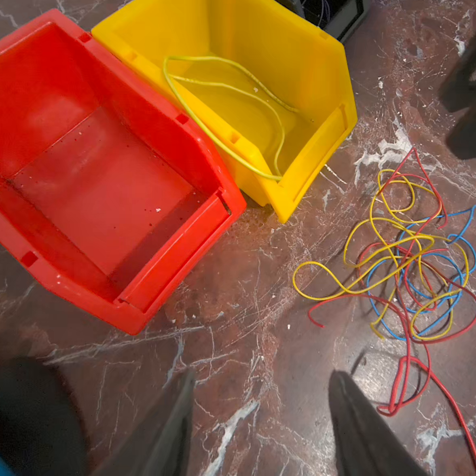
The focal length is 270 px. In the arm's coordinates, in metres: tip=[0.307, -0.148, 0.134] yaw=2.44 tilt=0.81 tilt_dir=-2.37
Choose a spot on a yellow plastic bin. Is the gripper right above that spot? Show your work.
Yellow plastic bin: at (293, 53)
Going straight down, the gripper lands at: (244, 357)
Error right in the image ≈ 0.034 m
Error up in the image ≈ 0.226 m
Image right, in the arm's axes = (cos(yaw), sin(yaw)) = (cos(2.44), sin(2.44)) = (-0.764, 0.645)
Image up, in the arm's axes = (-sin(yaw), cos(yaw)) = (-0.645, -0.764)
Move = error right * image right + error up * image up = 0.034 * (-0.764, 0.645) + 0.226 * (-0.645, -0.764) = (-0.172, -0.151) m
Goal = tip + move = (0.307, -0.148) + (-0.172, -0.151) = (0.135, -0.299) m
Distance to move = sqrt((-0.172)^2 + (-0.151)^2) = 0.229 m
Lined up (within 0.02 m)? 0.229 >= 0.02, so no
